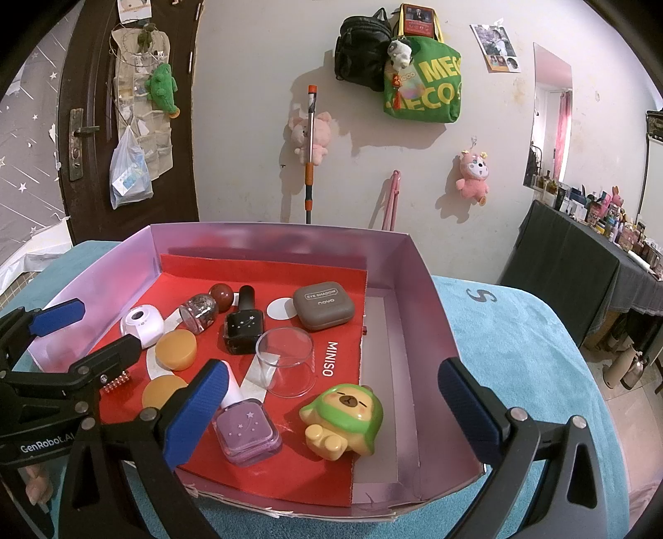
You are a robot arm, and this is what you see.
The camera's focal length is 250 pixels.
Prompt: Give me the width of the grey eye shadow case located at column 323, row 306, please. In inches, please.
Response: About 1.8 inches, judging by the image.

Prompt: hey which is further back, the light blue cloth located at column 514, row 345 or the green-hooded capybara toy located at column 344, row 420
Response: The light blue cloth is the more distant one.

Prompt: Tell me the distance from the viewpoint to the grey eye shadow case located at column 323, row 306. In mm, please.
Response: Close to 212 millimeters.

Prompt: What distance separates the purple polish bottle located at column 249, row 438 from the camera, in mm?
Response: Maybe 117 millimeters.

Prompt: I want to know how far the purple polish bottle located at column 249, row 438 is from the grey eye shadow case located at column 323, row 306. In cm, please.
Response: Approximately 12.3 centimeters.

